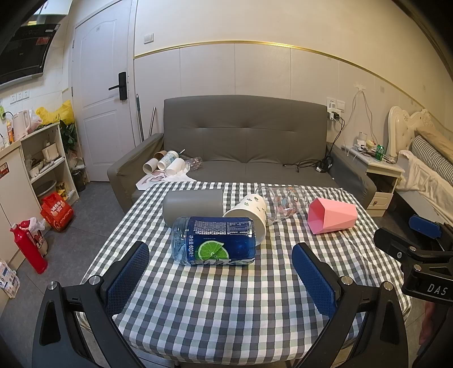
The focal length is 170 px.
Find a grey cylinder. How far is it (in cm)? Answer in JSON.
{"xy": [200, 202], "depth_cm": 27.9}
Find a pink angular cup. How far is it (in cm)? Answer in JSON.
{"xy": [328, 215], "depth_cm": 25.7}
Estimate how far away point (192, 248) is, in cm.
20.9
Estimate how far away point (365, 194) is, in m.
0.633
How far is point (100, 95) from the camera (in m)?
1.119
